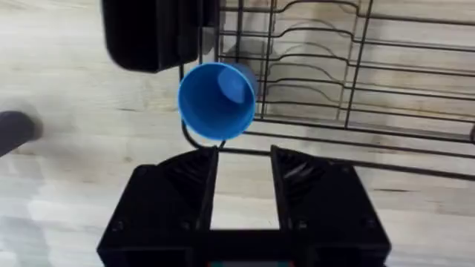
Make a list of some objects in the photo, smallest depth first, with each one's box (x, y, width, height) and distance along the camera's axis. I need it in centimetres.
1. blue plastic cup: [178, 62, 80, 78], 33.8 cm
2. black wire dish rack: [199, 0, 276, 181], 33.9 cm
3. black cylindrical object: [0, 111, 36, 45], 40.5 cm

